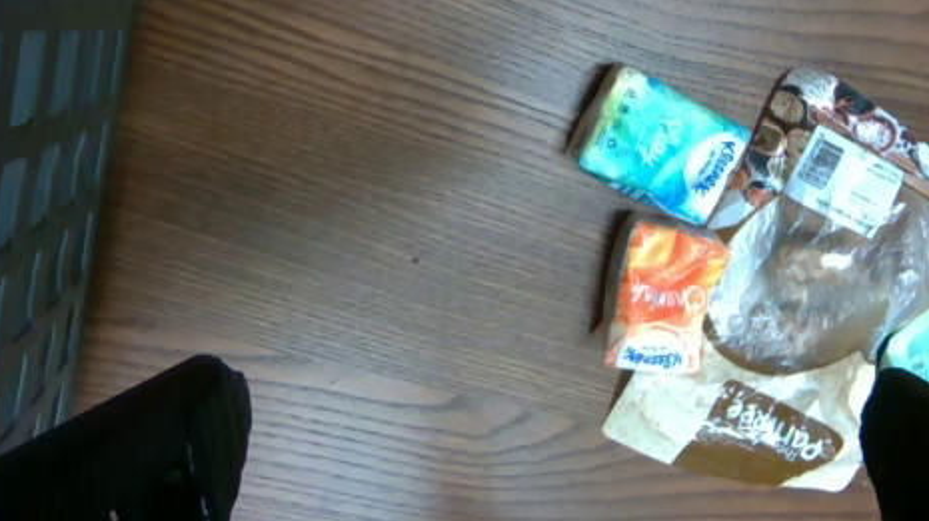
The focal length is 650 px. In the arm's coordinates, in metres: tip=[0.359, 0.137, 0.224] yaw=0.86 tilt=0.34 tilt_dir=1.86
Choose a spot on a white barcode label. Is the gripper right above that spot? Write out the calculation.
White barcode label: at (848, 182)
Spot straight below the gripper: (460, 157)
Error right in the image ≈ 0.190 m
Error up in the image ≈ -0.011 m
Image right, in the arm's axes = (cos(yaw), sin(yaw)) = (cos(0.86), sin(0.86)) = (0.652, 0.758)
Image up, in the arm's axes = (-sin(yaw), cos(yaw)) = (-0.758, 0.652)
Move = error right × image right + error up × image up = 0.190 × (0.652, 0.758) + (-0.011) × (-0.758, 0.652) = (0.132, 0.137) m
New position = tip + move = (0.359, 0.137) + (0.132, 0.137) = (0.491, 0.274) m
Length of the move = √(0.132² + 0.137²) = 0.190 m
Lined up (within 0.02 m)? 0.190 ≥ 0.02, so no
